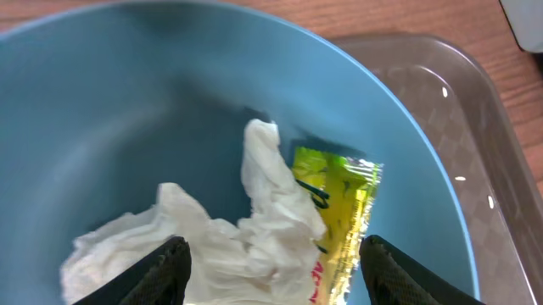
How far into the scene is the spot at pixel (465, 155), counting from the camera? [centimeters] About 17.3 cm
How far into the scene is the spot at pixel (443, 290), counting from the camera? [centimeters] About 6.0 cm
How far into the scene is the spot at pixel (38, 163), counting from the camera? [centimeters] About 11.1 cm
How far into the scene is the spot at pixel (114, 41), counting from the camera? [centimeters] About 10.8 cm
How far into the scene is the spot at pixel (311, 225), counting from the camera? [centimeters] About 11.5 cm
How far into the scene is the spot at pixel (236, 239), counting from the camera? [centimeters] About 11.6 cm
